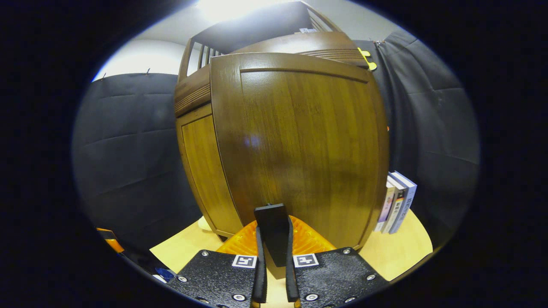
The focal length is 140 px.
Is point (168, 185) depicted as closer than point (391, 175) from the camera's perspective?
No

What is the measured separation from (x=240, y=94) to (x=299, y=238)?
0.589 feet

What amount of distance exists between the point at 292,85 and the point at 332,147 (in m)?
0.108

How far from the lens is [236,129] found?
147 mm

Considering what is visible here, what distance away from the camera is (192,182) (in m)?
0.390

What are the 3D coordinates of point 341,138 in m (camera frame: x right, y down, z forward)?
(0.095, -0.031, 0.179)

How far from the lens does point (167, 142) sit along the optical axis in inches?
41.04

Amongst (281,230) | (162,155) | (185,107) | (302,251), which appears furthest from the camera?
(162,155)

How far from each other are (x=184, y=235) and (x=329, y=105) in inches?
36.12

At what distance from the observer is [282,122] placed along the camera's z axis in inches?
6.19

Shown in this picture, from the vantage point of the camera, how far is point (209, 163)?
328 millimetres

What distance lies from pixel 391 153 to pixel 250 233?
100.8 centimetres

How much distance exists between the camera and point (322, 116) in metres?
0.167

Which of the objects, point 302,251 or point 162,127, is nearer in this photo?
point 302,251

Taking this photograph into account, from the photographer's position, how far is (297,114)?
15.9cm

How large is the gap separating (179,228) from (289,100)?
1446 mm

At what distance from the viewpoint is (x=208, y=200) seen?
38.3 cm

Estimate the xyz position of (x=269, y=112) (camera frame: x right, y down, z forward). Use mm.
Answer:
(-6, -59, 153)

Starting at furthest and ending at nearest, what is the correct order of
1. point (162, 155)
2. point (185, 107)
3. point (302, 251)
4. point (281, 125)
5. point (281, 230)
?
point (162, 155), point (185, 107), point (281, 125), point (281, 230), point (302, 251)

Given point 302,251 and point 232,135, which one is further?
point 232,135

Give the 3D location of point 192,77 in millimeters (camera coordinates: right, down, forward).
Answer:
(-252, -276, 290)

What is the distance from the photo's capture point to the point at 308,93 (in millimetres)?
157

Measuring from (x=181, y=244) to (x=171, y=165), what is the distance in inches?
35.33
